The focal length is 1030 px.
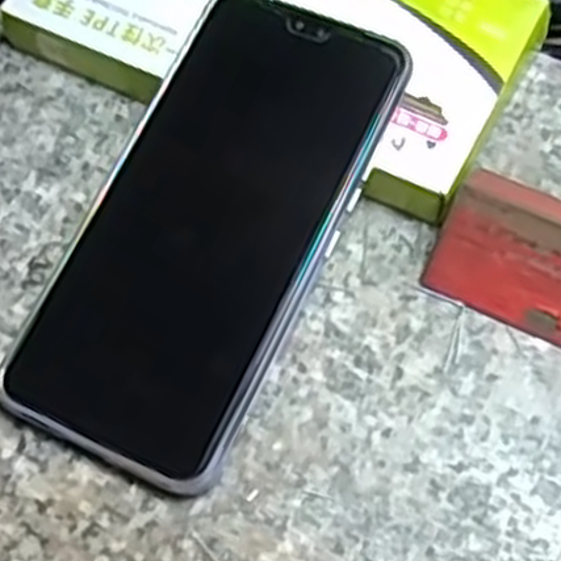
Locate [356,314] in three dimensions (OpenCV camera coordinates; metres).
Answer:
(0.024, 0.011, 0.331)

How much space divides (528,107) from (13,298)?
0.628 feet

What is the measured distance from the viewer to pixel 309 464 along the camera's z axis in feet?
1.013

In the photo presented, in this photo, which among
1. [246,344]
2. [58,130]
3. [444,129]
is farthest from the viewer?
[58,130]

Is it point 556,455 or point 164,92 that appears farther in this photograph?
point 164,92

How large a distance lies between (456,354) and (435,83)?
0.091 m

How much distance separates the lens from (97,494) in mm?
307

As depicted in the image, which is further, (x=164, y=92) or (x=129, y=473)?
(x=164, y=92)

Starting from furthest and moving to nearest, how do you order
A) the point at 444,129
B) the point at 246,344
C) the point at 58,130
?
1. the point at 58,130
2. the point at 444,129
3. the point at 246,344

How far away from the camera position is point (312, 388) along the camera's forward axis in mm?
320

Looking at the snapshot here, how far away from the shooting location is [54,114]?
37.4cm

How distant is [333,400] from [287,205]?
61 mm

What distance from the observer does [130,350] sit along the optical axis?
1.028 feet

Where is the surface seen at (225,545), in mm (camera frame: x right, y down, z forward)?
(-16, 76, 298)

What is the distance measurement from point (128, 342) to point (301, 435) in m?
0.060

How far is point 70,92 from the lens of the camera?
379mm

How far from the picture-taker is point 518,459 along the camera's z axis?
1.007ft

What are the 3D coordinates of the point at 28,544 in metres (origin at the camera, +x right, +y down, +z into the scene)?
(-0.073, 0.076, 0.300)

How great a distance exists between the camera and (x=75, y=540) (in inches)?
11.84

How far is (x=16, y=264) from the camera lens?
0.344 metres

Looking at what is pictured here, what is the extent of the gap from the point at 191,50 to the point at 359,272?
3.72 inches

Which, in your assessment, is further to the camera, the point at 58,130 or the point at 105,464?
the point at 58,130

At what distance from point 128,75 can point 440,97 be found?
0.112m
